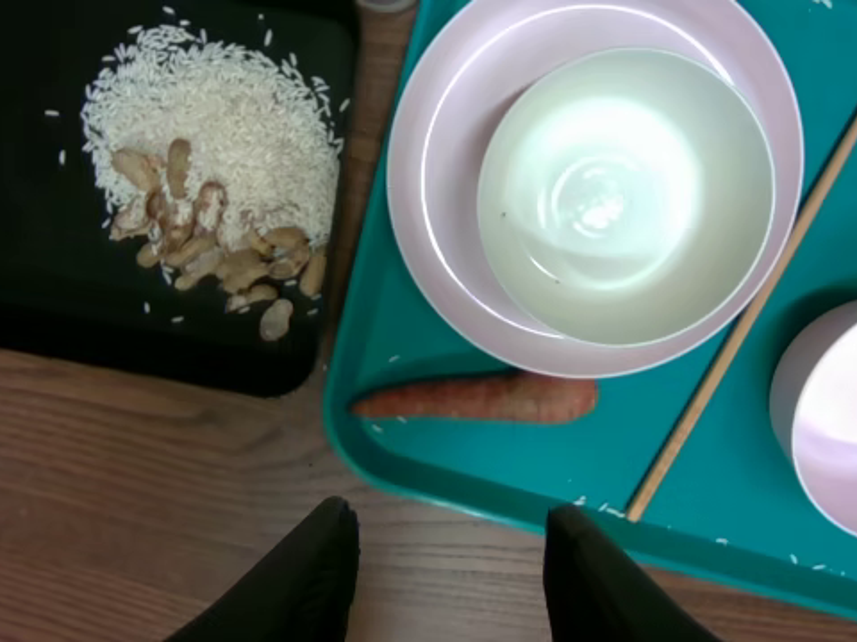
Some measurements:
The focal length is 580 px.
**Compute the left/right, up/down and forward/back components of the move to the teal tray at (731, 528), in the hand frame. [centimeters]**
15 cm to the right, 17 cm down, 17 cm forward.

